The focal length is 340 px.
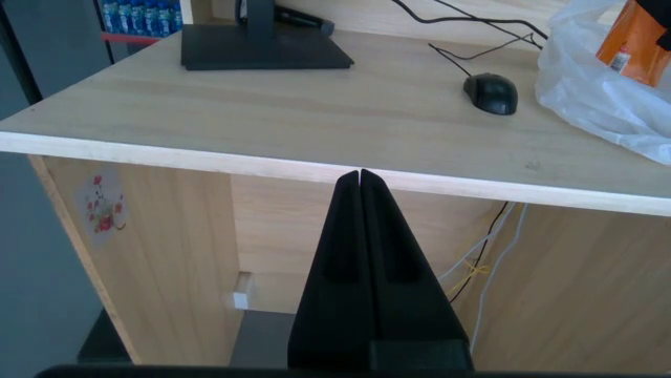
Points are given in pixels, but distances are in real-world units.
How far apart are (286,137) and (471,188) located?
16.3 centimetres

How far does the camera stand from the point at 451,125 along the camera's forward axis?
35.9cm

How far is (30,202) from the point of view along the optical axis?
4.687 feet

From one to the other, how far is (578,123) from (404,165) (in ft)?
0.773

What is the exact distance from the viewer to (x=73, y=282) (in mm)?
1287

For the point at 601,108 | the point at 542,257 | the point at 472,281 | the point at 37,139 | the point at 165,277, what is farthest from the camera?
the point at 472,281

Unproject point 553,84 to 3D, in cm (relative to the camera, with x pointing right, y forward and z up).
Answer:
(26.8, 40.3, 13.8)

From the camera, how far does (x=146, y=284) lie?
0.480m

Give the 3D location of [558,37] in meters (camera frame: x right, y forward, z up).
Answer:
(0.296, 0.434, 0.209)

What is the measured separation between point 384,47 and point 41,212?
152.8 centimetres

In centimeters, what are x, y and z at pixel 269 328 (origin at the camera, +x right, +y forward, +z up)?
(-18.2, 113.8, -41.3)

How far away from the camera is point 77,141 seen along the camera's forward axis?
277mm

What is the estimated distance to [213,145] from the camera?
0.287 metres

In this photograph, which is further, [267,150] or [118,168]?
[118,168]

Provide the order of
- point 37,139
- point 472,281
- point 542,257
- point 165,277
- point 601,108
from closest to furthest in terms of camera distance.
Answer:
point 37,139 < point 601,108 < point 165,277 < point 542,257 < point 472,281

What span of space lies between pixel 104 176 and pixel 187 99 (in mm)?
122

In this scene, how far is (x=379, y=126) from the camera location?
343mm

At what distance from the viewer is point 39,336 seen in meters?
1.157

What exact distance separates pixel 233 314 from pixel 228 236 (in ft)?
0.910

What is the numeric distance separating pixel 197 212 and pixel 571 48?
61.4cm

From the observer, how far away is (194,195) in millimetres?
622

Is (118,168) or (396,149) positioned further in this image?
(118,168)

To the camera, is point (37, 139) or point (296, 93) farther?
point (296, 93)
